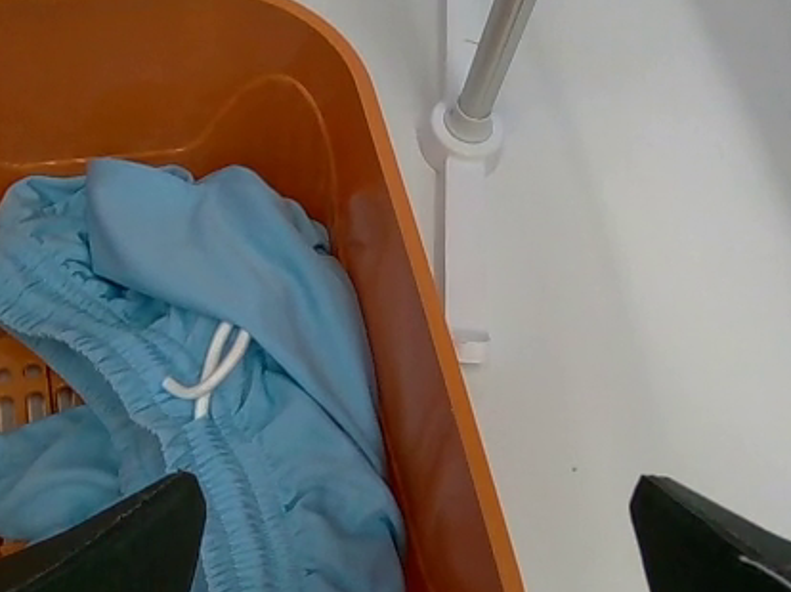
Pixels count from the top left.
**Question:** In the approach direction, what's the distance between the fingertips and the shorts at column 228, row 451 (inches)? Say it as you would aloud.
**Answer:** five inches

**Question:** What's the horizontal offset of the shorts from the tool tip in this view (inches)? Say it as you would aloud.
**Answer:** left four inches

